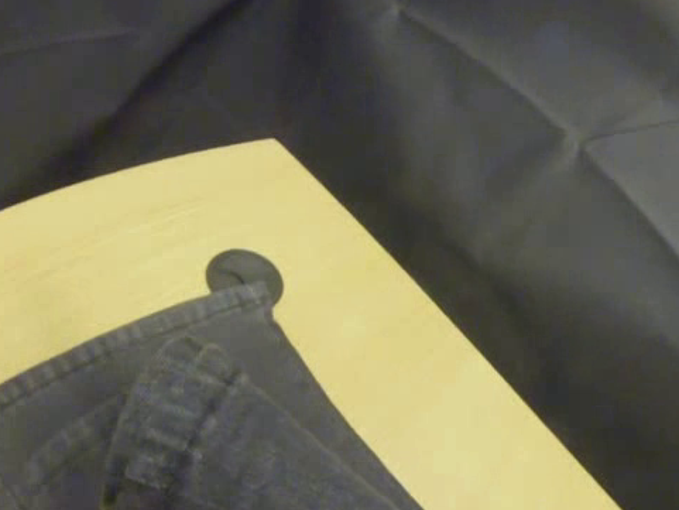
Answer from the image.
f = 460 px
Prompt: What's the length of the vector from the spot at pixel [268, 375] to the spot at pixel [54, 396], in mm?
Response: Roughly 143 mm in a straight line.

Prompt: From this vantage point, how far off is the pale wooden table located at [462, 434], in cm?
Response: Approximately 34.9 cm.

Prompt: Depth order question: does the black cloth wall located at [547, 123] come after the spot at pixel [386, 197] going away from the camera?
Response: no

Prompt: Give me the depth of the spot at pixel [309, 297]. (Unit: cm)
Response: 39.1 cm or so.

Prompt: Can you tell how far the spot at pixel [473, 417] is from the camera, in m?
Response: 0.370 m or so.

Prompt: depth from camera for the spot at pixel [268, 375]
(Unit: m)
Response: I'd estimate 0.289 m.

